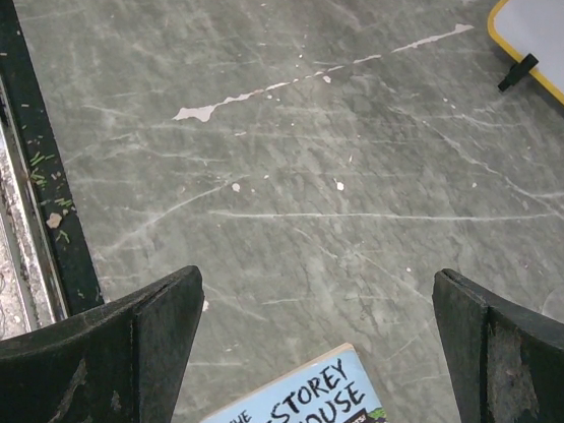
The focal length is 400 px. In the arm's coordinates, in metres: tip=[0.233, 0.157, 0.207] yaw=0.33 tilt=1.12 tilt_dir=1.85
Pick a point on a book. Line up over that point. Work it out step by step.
Book: pixel (317, 421)
Where the gripper would land: (305, 302)
Offset right in the picture ≈ 0.011 m
Offset up in the picture ≈ -0.091 m
Picture right, in the arm's axes = (cos(yaw), sin(yaw)) = (cos(0.33), sin(0.33)) = (0.946, 0.324)
Picture up, in the arm's axes = (-sin(yaw), cos(yaw)) = (-0.324, 0.946)
Move = offset right * picture right + offset up * picture up = 0.011 * (0.946, 0.324) + (-0.091) * (-0.324, 0.946) = (0.040, -0.083) m
Target = tip + move = (0.233, 0.157) + (0.040, -0.083) = (0.273, 0.074) m
Length of the move = sqrt(0.040^2 + (-0.083)^2) = 0.092 m
Lined up before the move (within 0.02 m)? 0.092 >= 0.02, so no
